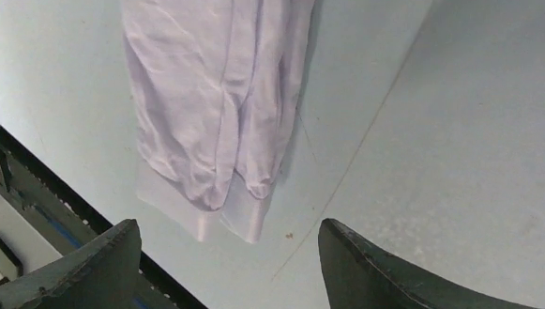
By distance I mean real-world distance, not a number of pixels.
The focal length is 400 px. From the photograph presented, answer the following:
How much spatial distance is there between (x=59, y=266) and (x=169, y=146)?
0.382ft

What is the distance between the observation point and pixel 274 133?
178 mm

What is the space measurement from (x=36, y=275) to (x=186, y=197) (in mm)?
127

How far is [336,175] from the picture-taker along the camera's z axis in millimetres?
192

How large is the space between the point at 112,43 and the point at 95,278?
0.582 feet

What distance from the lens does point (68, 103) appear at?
29.5cm

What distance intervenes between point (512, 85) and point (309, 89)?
73mm

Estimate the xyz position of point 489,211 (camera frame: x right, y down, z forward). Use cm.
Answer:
(8.2, 2.2, 16.1)

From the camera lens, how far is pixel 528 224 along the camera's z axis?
15.5 centimetres

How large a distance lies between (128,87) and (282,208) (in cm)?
12.1

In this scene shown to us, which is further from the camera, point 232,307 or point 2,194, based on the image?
point 2,194

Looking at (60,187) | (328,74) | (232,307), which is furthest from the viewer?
(60,187)

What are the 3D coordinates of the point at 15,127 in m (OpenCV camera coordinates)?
(-0.254, -0.027, 0.374)

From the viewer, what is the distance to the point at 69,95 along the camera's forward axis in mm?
288

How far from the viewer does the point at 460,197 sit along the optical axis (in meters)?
0.17

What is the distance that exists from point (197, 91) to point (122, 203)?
0.598 feet

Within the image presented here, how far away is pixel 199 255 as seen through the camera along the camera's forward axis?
0.30 metres

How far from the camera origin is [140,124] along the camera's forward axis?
0.684 feet

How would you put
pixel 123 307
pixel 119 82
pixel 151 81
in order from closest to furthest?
pixel 123 307 → pixel 151 81 → pixel 119 82

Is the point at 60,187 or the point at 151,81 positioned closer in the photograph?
the point at 151,81

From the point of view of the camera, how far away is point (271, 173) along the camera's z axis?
0.622ft

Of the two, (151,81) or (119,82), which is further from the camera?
(119,82)

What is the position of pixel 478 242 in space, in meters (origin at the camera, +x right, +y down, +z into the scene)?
(0.083, 0.036, 0.170)
